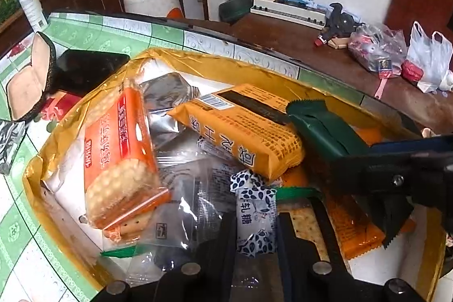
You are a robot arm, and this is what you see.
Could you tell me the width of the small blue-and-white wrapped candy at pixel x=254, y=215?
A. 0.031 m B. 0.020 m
B
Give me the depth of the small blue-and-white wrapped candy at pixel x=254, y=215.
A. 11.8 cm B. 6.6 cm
A
